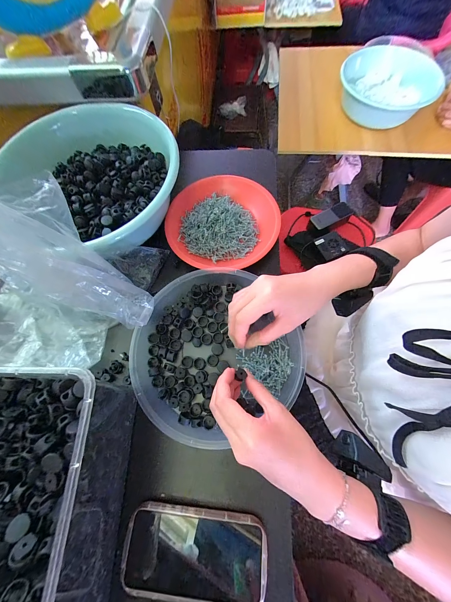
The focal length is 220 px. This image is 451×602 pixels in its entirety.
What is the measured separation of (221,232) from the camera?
37.3cm

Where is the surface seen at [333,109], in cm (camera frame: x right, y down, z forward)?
(46.1, -81.5, 93.0)

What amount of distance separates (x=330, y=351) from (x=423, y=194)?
135.2 centimetres

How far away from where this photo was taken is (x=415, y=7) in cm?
99.3

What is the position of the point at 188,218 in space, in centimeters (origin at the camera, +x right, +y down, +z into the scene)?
(-6.6, -14.8, 39.1)

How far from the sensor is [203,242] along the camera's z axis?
0.37 metres

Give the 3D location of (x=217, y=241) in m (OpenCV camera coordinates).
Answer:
(-0.014, -0.103, 0.373)

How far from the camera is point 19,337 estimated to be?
322 millimetres

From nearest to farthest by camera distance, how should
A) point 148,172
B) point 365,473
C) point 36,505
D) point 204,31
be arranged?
point 36,505
point 365,473
point 148,172
point 204,31

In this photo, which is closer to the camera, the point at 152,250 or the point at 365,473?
the point at 365,473

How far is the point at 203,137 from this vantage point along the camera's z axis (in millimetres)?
754

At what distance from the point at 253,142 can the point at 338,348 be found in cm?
128.8

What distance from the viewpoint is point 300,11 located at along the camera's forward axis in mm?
1146

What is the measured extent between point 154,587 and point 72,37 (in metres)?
0.90

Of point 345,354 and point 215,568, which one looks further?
point 345,354

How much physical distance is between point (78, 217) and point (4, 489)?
0.33 metres

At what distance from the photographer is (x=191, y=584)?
24.1cm

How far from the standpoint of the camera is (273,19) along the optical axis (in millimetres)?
1186

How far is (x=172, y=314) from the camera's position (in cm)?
34.2

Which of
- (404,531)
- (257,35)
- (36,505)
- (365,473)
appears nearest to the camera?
(36,505)

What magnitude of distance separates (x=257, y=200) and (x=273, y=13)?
5.241ft

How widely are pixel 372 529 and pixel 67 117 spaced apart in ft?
2.31

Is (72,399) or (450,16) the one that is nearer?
(72,399)
